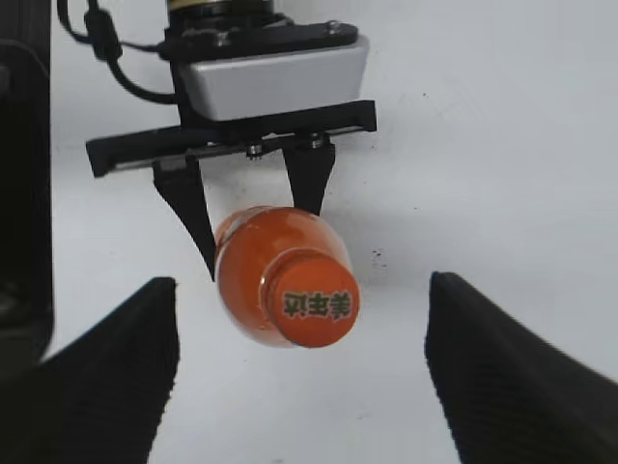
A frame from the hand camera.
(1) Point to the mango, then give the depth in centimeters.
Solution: I can't find the mango in this picture.
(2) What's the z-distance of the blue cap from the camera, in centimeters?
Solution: I can't answer that: there isn't a blue cap in the photo.
(3) Give the depth of pixel (188, 96) relative to the camera. In centimeters, please.
Solution: 19.9 centimeters or so.
(4) Locate the cap with one point.
Solution: (311, 299)
